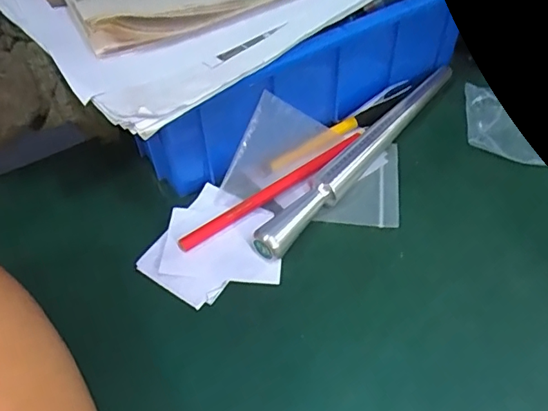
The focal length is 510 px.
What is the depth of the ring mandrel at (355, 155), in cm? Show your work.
Edge pixels: (259, 252), (450, 67)
Physical span: about 19.2 cm
Span in the image = sqrt((450 - 259)^2 + (252 - 67)^2) = 266 px
Depth = focal length * physical span / span in the image = 510 * 19.2 / 266 = 36.8 cm
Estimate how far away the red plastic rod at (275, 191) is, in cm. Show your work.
Edge pixels: (179, 246), (360, 135)
Physical span: about 14.3 cm
Span in the image = sqrt((360 - 179)^2 + (246 - 135)^2) = 212 px
Depth = focal length * physical span / span in the image = 510 * 14.3 / 212 = 34.4 cm
